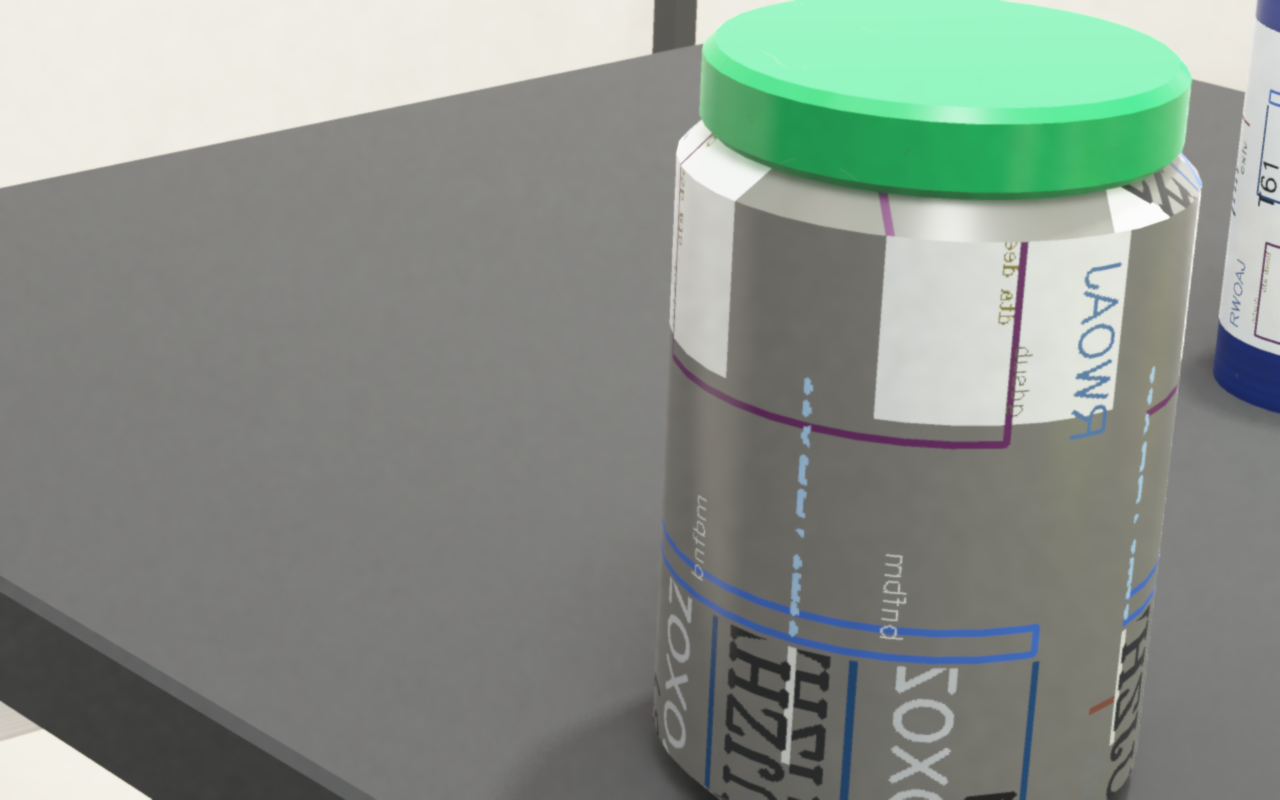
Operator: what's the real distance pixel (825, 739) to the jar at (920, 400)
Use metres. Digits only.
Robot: 0.064
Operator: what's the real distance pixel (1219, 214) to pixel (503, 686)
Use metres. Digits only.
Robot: 0.382
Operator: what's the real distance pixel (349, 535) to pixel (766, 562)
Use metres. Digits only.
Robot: 0.157
